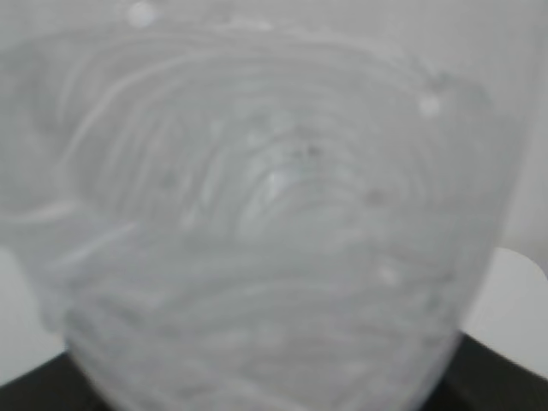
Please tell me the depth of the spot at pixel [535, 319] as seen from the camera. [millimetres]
Around 352 millimetres.
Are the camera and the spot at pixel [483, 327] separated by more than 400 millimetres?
Nope.
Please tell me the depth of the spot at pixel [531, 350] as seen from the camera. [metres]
Around 0.323 metres.
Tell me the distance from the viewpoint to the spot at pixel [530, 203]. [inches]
Around 16.5 inches.
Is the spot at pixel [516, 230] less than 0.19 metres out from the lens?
Nope.
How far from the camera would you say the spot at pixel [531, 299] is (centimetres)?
Around 37.4 centimetres.
